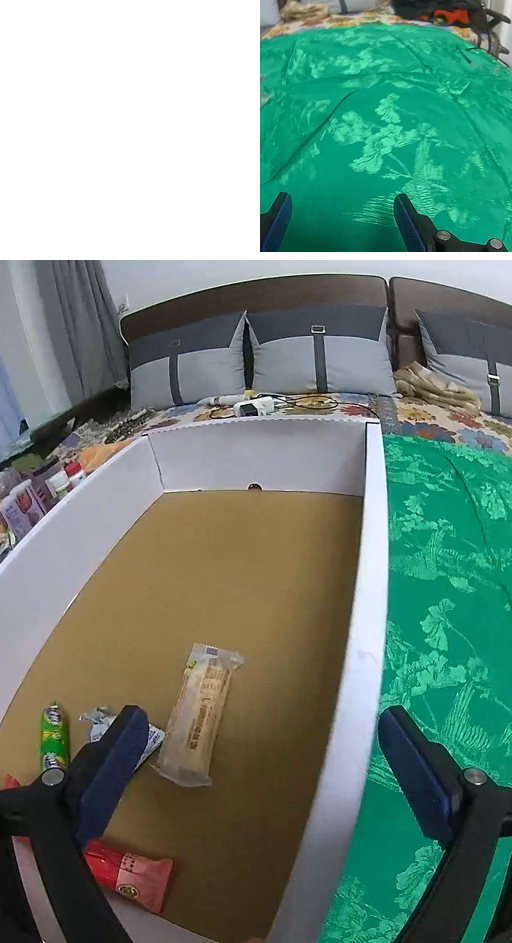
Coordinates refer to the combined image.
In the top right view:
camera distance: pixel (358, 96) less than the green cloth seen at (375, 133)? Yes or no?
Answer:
no
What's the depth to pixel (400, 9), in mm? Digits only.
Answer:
1040
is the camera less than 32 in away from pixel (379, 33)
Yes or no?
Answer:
yes
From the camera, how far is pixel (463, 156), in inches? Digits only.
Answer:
7.4
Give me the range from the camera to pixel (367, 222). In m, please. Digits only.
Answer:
0.133
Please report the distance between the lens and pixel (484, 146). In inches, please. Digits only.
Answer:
7.9
